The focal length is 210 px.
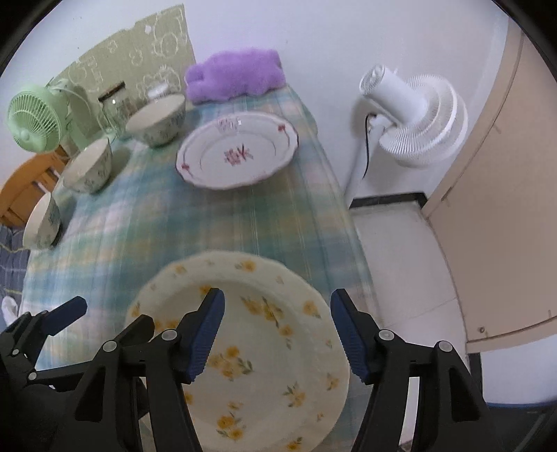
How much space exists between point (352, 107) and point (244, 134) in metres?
0.446

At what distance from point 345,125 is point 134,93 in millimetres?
665

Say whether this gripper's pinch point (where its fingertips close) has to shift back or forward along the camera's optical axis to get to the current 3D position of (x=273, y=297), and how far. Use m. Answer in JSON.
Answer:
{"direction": "forward", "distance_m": 0.041}

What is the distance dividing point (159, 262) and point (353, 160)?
2.560 ft

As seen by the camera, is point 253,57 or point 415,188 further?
point 415,188

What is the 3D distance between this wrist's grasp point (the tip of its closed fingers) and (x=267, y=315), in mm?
58

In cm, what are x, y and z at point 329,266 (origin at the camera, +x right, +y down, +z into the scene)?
(5.5, 3.0, 22.1)

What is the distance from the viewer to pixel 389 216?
107.4 centimetres

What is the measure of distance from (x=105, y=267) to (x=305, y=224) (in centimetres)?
28.7

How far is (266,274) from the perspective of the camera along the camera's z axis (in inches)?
6.99

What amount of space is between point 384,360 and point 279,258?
17.1 centimetres

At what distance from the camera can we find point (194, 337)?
0.076 metres

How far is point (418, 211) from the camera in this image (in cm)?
108.0

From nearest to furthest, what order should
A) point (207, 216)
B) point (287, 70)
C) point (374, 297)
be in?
1. point (374, 297)
2. point (207, 216)
3. point (287, 70)

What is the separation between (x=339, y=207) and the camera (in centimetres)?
25.5

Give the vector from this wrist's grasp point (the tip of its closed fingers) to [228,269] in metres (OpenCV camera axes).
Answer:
(-0.042, -0.010, 0.051)

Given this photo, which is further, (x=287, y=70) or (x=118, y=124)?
(x=287, y=70)

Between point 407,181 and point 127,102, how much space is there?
118.7 cm

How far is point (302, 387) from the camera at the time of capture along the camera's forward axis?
14.1cm

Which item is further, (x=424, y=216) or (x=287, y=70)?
(x=424, y=216)

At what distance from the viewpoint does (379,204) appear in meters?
1.104

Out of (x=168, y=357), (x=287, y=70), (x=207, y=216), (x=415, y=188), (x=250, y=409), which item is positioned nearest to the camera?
(x=168, y=357)

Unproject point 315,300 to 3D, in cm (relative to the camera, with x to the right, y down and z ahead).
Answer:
(3.1, 5.0, 16.5)

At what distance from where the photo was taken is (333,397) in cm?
12.4

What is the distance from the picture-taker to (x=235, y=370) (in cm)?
16.9

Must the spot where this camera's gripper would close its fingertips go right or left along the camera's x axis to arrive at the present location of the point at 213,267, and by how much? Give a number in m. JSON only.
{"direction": "left", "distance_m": 0.057}

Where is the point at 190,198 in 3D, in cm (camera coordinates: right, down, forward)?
(-12.0, -5.6, 27.8)
